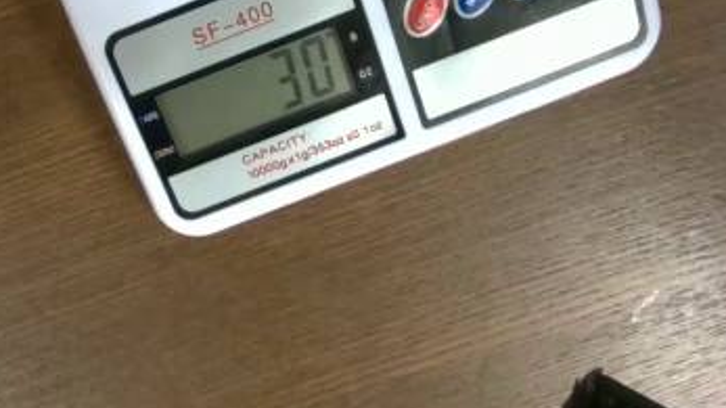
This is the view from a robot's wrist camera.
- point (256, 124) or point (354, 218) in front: point (256, 124)
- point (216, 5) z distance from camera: 17.3 centimetres
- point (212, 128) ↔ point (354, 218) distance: 5.5 centimetres
